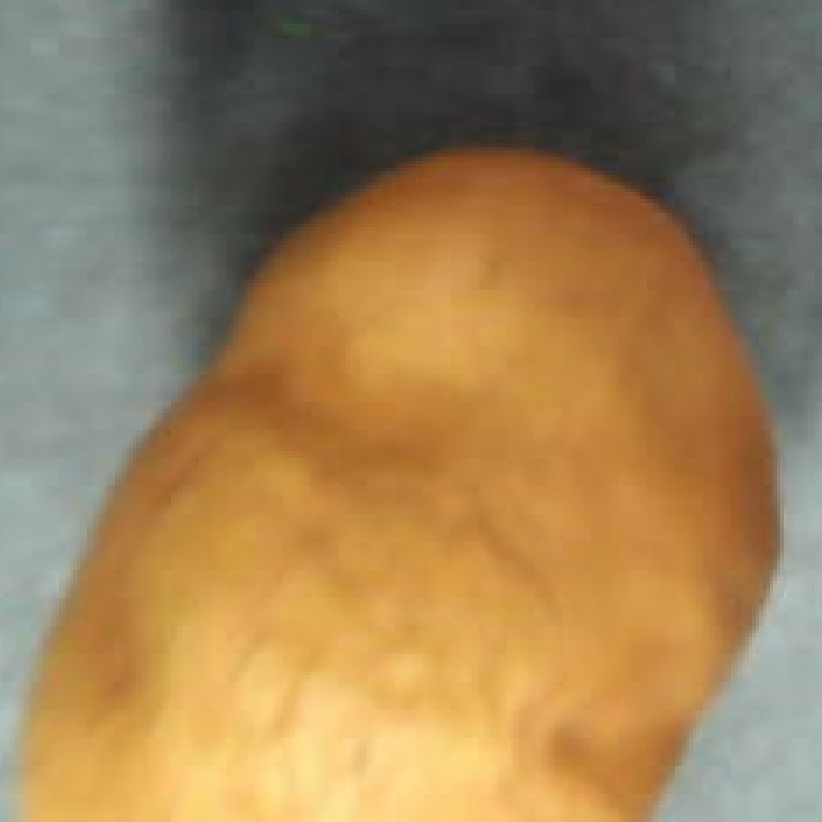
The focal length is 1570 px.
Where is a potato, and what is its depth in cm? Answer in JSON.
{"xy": [414, 603], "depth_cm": 11.9}
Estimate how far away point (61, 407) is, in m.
0.18
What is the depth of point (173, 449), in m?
0.13
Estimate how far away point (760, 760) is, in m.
0.18
